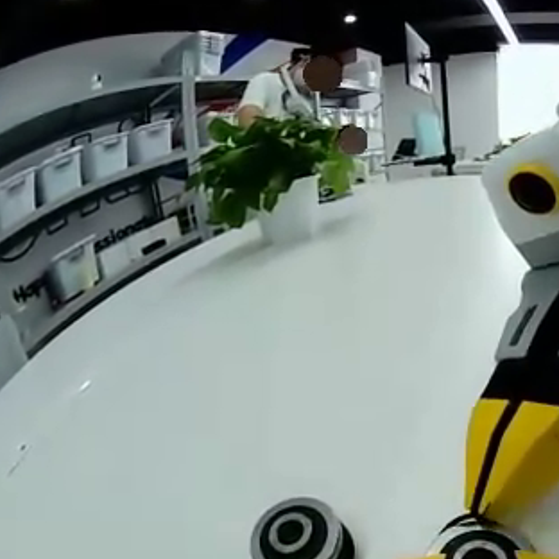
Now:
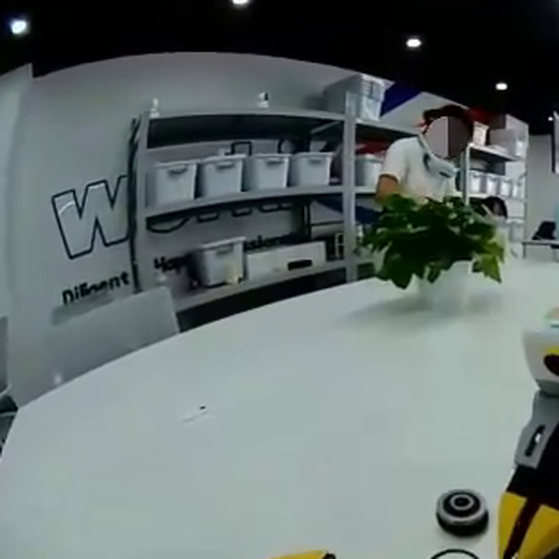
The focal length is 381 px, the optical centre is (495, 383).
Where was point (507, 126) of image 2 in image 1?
[358, 59]
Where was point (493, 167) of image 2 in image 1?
[346, 102]
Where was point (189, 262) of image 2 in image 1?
[46, 282]
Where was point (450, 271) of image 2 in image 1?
[290, 193]
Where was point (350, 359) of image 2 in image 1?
[171, 326]
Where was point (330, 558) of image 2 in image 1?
on the gripper
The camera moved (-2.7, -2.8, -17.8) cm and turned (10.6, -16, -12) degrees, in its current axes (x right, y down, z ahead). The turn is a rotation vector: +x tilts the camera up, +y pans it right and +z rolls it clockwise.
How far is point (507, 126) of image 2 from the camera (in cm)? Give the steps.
Match in image 1: (358, 59)
Lens distortion: too large to triangulate
Depth ~ 402.1 cm
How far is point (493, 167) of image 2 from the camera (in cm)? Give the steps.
Match in image 1: (346, 102)
Lens distortion: too large to triangulate
Depth ~ 419.9 cm
